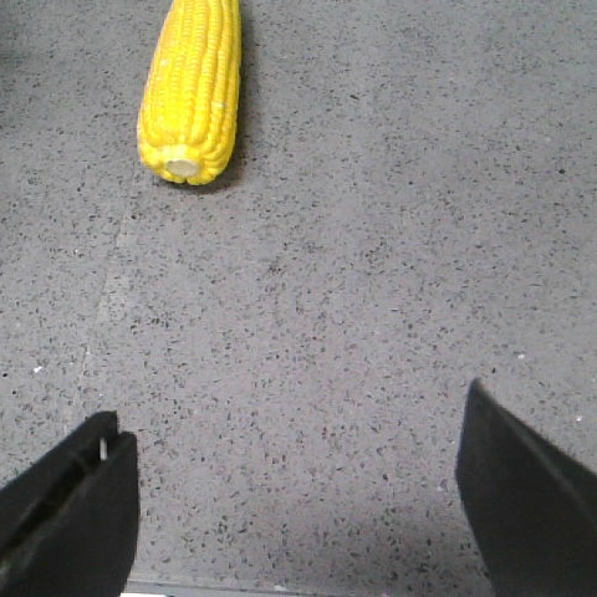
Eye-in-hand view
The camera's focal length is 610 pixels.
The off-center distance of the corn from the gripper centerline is 5.2 cm to the left.
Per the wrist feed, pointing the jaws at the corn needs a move up.
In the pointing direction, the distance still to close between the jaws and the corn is 22.3 cm.
